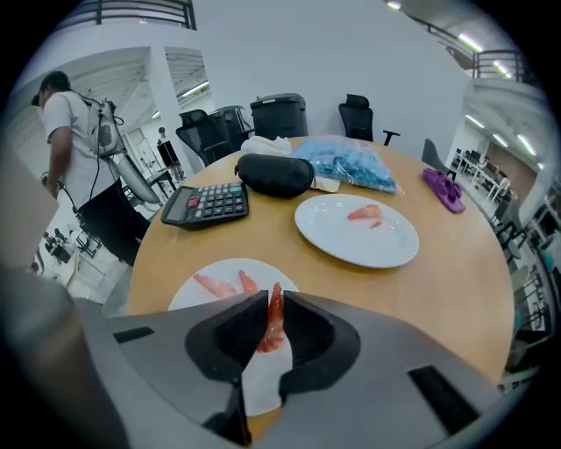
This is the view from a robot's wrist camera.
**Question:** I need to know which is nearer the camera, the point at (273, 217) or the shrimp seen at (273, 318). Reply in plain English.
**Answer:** That's the shrimp seen at (273, 318).

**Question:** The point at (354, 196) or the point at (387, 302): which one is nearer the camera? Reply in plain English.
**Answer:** The point at (387, 302) is nearer.

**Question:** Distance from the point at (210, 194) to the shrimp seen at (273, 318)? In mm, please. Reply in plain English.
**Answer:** About 232 millimetres apart.

